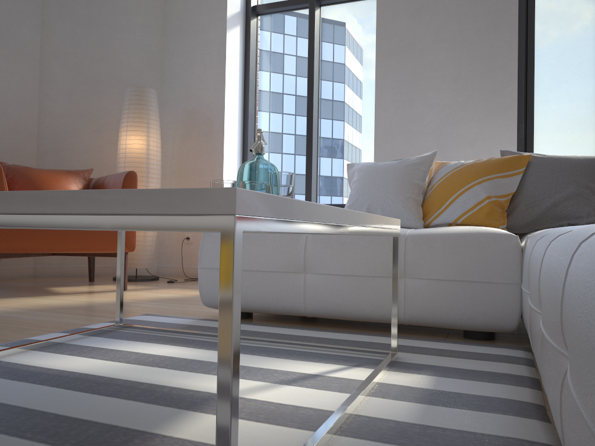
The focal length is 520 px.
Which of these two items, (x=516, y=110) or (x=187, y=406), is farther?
(x=516, y=110)

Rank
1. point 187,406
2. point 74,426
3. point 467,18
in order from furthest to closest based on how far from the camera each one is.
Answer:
point 467,18 > point 187,406 > point 74,426

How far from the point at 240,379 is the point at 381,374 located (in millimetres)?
376

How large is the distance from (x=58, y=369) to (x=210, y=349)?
17.9 inches

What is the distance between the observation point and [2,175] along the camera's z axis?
2.94 m

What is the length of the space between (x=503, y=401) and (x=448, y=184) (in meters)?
1.52

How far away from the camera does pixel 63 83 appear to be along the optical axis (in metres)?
4.32

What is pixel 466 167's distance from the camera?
2.58 m

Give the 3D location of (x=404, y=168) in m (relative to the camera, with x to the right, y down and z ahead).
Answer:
(0.56, -0.29, 2.71)

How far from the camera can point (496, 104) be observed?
3.61m

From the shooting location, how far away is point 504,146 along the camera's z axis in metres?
3.58

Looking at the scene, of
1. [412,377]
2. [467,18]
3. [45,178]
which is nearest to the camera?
[412,377]

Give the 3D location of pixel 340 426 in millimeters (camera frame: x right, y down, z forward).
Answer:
(84, 403, 1019)

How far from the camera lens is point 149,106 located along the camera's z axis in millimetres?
4121

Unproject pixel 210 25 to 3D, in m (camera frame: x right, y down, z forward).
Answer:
(-0.75, -1.71, 4.48)

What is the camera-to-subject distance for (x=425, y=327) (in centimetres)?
222

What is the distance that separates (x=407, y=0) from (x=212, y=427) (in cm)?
366

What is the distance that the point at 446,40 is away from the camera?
12.3 ft

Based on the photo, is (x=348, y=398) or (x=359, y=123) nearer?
(x=348, y=398)

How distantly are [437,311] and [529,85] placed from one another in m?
2.71

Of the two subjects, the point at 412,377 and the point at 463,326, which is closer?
the point at 412,377

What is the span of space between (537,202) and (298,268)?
119 cm

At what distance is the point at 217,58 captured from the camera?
4439 mm
